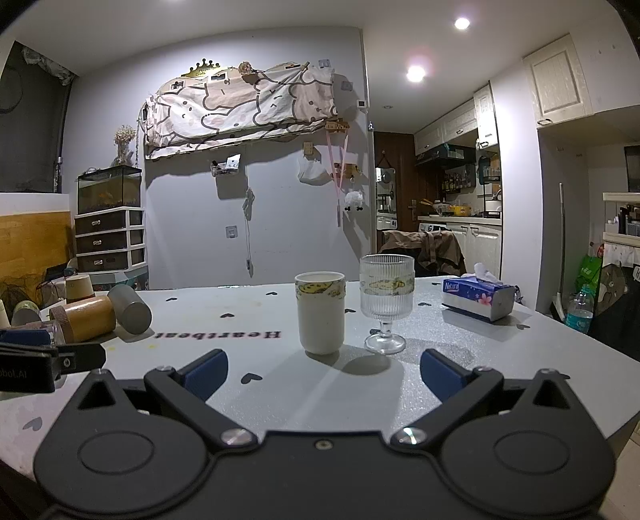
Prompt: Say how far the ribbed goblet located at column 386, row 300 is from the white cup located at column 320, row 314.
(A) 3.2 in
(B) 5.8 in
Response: (A) 3.2 in

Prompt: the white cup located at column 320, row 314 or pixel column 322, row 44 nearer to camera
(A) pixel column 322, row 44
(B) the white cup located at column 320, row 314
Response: (B) the white cup located at column 320, row 314

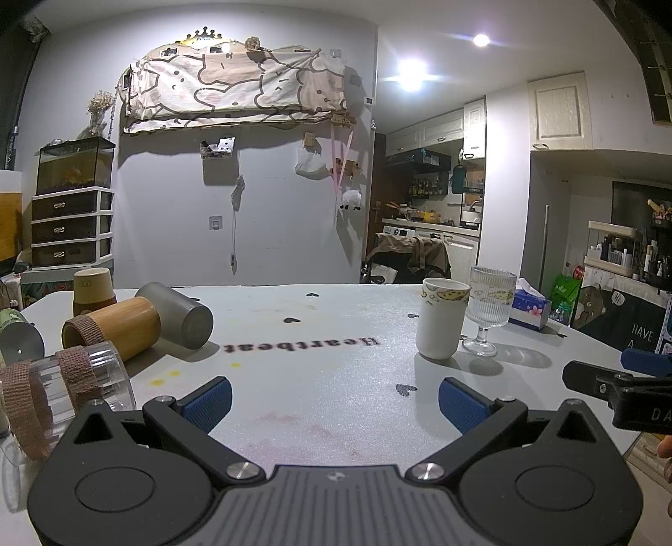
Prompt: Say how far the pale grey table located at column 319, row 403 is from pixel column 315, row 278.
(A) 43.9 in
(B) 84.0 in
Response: (A) 43.9 in

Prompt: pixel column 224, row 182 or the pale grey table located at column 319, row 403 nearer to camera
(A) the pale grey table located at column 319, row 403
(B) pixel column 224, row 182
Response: (A) the pale grey table located at column 319, row 403

